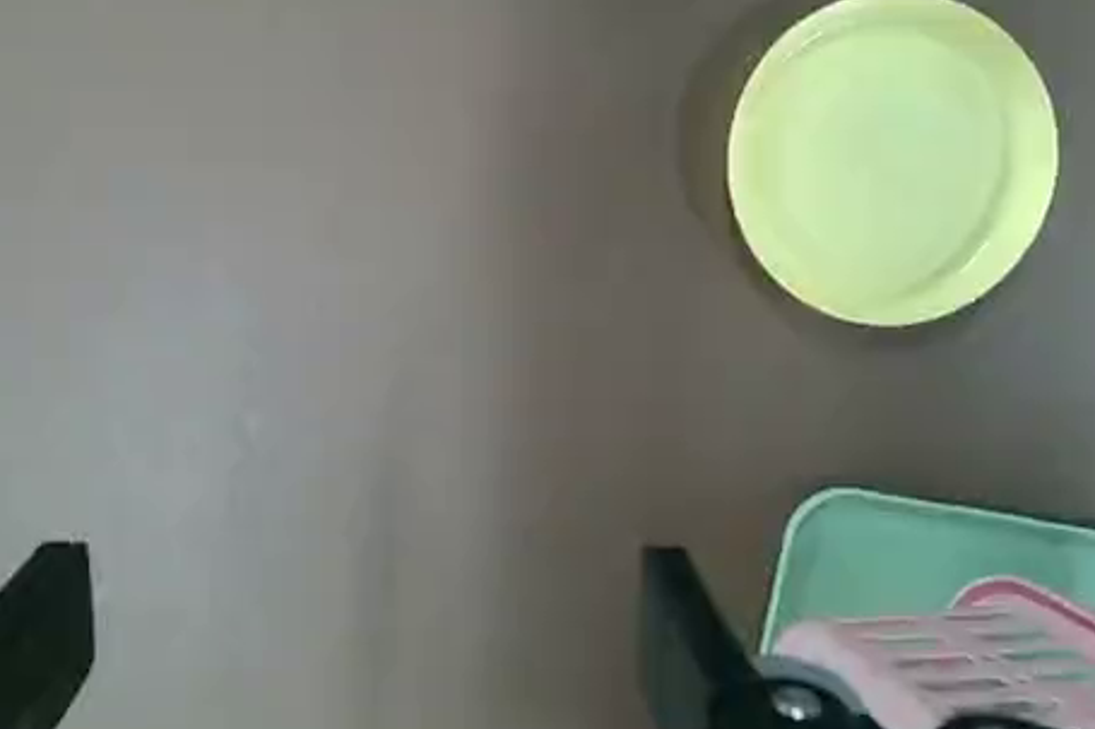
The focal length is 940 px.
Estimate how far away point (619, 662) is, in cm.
55.0
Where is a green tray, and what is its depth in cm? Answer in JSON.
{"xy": [862, 556], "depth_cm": 54.6}
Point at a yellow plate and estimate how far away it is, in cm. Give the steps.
Pixel: (894, 131)
Endpoints: (829, 314), (954, 3)
Span in pixels = sqrt((954 - 829)^2 + (314 - 3)^2) = 335 px
True span ≈ 18.5 cm
Distance from the camera = focal length * true span / span in pixels = 940 * 18.5 / 335 = 51.9 cm
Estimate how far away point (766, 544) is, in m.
0.547
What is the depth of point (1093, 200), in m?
0.537
